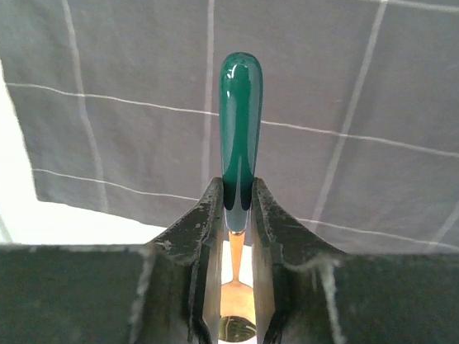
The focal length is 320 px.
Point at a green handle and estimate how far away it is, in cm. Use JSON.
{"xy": [240, 79], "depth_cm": 11.2}
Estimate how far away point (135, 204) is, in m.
0.299
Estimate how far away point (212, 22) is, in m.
0.196
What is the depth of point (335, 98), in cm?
20.8
